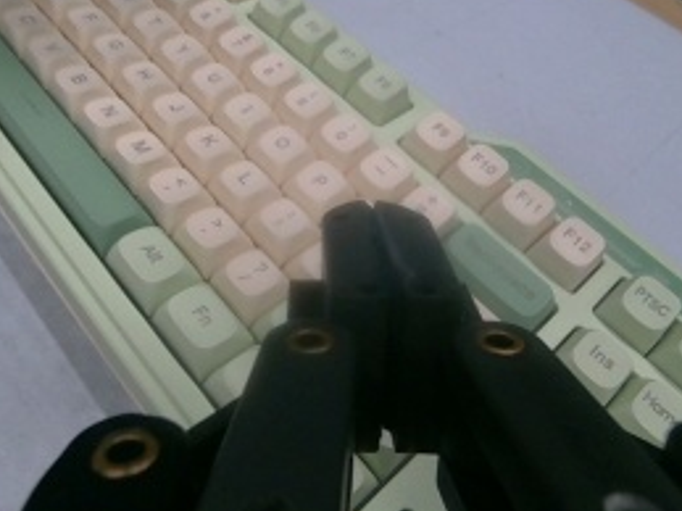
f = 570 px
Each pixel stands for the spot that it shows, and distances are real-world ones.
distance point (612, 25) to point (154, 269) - 32.2 centimeters
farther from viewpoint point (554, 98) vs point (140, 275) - point (554, 98)
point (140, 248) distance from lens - 15.5 centimeters
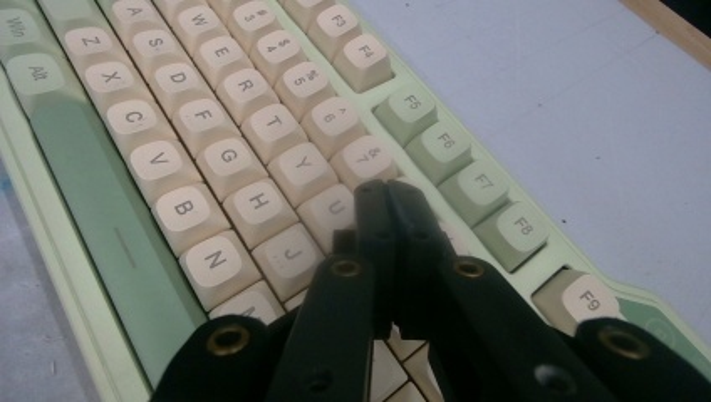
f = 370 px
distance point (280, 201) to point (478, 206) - 6.3 centimeters
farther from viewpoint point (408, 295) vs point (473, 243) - point (473, 243)
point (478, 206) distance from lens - 11.8 centimeters
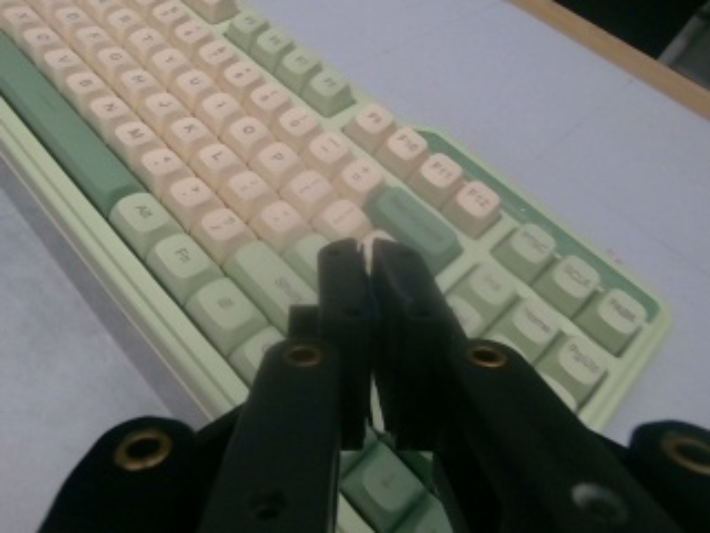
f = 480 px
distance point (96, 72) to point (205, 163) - 7.8 centimeters
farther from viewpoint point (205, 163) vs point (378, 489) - point (205, 163)
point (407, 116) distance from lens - 28.0 centimeters
